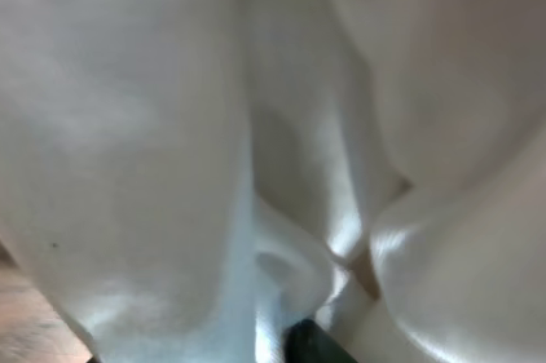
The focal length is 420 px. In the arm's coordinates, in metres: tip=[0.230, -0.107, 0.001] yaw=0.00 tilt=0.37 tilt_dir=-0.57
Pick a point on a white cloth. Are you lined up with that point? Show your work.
White cloth: pixel (423, 78)
Where the gripper would land: (218, 341)
Offset right in the image ≈ 0.042 m
Offset up in the image ≈ 0.055 m
Image right, in the arm's axes = (cos(yaw), sin(yaw)) = (cos(0.00), sin(0.00)) = (1.000, 0.000)
Image up, in the arm's axes = (-sin(yaw), cos(yaw)) = (0.000, 1.000)
Move = offset right × image right + offset up × image up = 0.042 × (1.000, 0.000) + 0.055 × (0.000, 1.000) = (0.042, 0.055) m
Goal = tip + move = (0.230, -0.107) + (0.042, 0.055) = (0.272, -0.052) m
Length of the move = √(0.042² + 0.055²) = 0.069 m
Lined up (within 0.02 m)? 0.069 ≥ 0.02, so no
